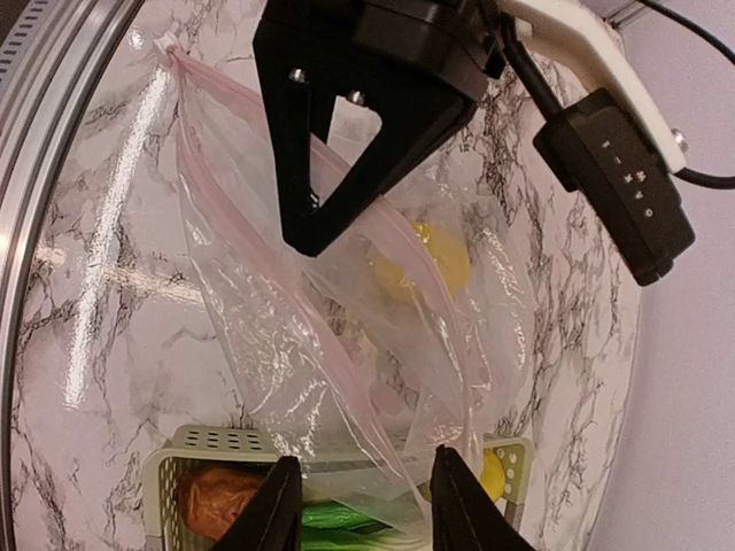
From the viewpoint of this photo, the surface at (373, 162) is 0.114 metres away.
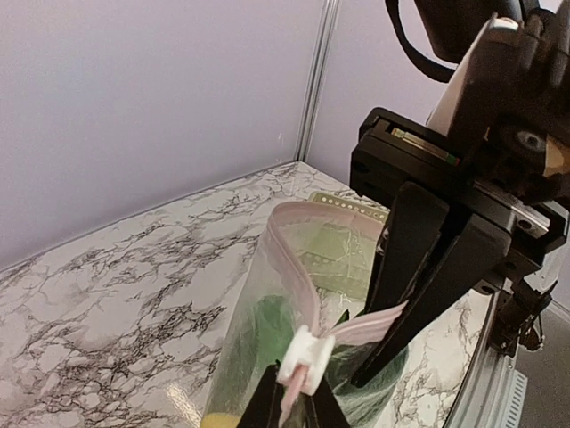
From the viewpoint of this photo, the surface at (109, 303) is 0.419 metres away.
